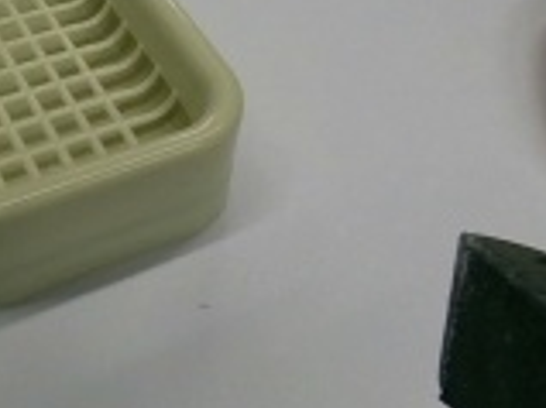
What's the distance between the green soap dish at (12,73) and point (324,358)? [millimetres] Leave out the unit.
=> 105
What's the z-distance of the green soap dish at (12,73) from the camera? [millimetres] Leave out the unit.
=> 187
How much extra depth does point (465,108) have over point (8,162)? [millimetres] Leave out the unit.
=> 69
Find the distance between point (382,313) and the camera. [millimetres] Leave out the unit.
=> 186
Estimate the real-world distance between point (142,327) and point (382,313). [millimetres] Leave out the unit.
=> 57
